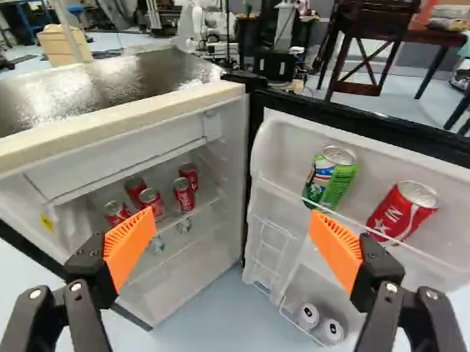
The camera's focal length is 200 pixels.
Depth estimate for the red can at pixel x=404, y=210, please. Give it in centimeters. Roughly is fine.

27 cm

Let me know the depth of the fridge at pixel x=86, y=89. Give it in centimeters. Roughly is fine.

36 cm

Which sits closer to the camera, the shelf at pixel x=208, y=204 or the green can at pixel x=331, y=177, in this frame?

The green can

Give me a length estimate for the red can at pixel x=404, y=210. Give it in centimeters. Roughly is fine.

9 cm

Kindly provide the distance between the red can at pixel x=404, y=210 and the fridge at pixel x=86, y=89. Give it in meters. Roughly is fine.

0.56 m

